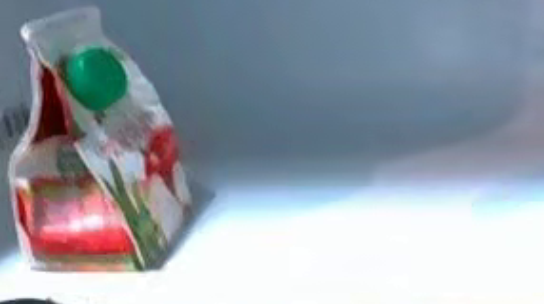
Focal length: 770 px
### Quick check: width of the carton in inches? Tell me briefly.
roughly 3.1 inches

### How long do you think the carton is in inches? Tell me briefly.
around 4.9 inches

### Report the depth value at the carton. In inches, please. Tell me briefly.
Estimated at 13.8 inches.

